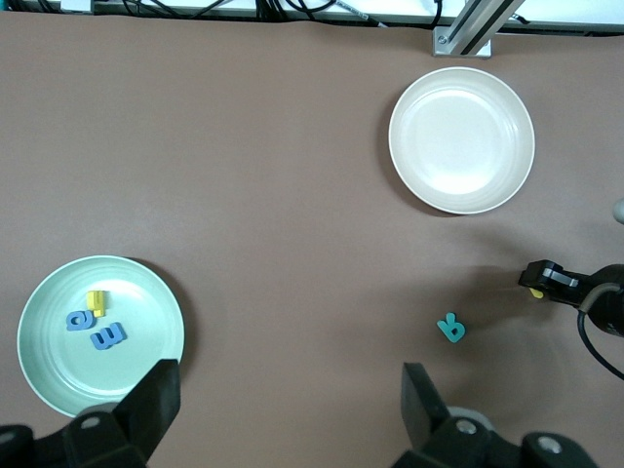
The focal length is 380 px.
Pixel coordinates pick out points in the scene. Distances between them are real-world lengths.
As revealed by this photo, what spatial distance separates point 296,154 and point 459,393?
1.272 ft

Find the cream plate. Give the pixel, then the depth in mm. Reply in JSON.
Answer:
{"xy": [460, 186], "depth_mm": 515}

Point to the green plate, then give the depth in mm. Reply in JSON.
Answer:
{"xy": [58, 391], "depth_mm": 461}

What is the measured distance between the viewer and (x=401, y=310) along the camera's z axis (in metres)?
0.505

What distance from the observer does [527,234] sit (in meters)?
0.521

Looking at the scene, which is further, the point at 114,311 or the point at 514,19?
the point at 514,19

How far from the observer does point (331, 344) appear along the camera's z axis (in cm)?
49.7

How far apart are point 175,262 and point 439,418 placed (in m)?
0.437

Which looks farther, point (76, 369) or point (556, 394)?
point (556, 394)

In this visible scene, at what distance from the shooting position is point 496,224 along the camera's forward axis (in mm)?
519

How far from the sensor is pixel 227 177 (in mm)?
502

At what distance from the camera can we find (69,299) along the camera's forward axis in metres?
0.474

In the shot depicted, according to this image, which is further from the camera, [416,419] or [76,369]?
[76,369]

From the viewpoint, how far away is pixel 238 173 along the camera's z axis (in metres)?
0.504

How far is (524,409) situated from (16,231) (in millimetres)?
711

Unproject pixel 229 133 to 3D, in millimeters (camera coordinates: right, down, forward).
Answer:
(-115, -141, 506)

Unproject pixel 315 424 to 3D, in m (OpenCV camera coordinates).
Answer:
(0.000, 0.242, 0.489)

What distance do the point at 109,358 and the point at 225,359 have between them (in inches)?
5.69

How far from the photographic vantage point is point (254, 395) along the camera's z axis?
48.7cm
